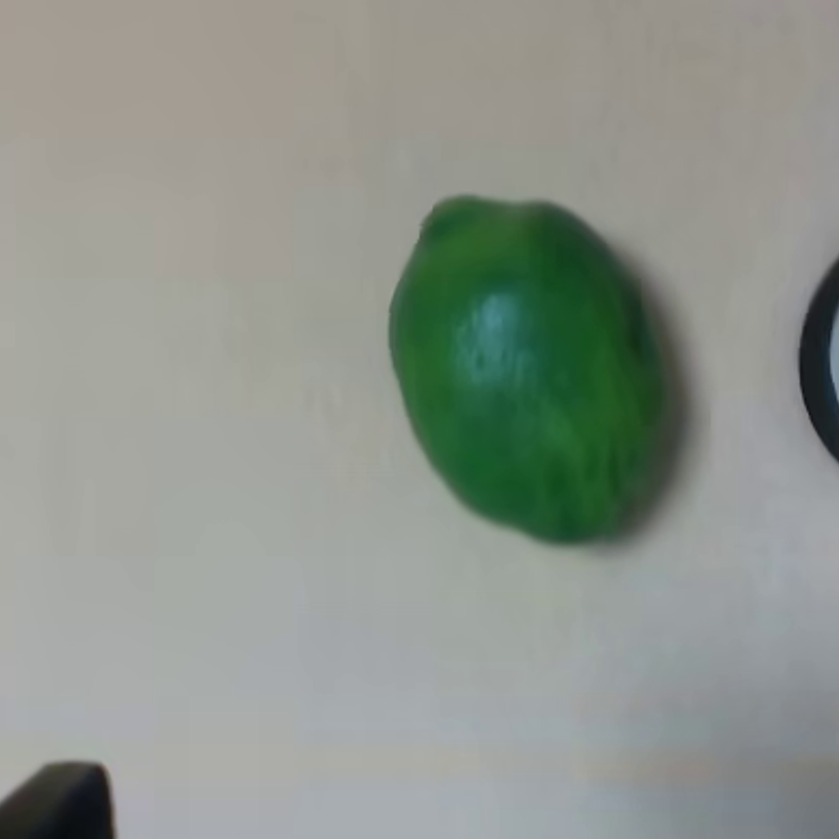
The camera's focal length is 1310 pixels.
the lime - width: 0.06 metres
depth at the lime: 0.27 metres
